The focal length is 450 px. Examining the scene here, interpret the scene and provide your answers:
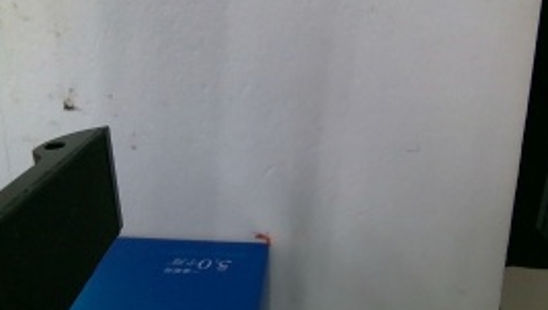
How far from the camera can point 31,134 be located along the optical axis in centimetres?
26.2

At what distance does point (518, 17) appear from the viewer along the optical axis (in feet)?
0.753

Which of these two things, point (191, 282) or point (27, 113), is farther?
point (27, 113)

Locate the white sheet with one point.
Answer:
(265,42)

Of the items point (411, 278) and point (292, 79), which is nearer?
point (292, 79)

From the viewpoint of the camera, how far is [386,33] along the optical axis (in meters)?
0.236

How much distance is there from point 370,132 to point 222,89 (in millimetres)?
87

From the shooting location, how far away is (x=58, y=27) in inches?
9.64

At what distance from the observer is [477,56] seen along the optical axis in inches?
9.30

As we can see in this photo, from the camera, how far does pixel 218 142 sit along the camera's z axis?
25.7 centimetres

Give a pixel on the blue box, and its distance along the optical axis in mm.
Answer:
(163, 308), 208 mm

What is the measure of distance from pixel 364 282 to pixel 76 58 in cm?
21.3

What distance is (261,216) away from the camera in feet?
0.878

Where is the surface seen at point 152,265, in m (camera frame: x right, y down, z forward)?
(-0.065, 0.059, 0.244)

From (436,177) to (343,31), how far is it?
0.326 ft

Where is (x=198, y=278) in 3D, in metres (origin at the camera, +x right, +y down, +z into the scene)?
(-0.039, 0.063, 0.232)

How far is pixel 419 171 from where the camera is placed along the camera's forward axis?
25.5 cm

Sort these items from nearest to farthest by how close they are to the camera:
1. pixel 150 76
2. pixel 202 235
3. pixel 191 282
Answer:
pixel 191 282, pixel 150 76, pixel 202 235

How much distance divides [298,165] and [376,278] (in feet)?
0.284
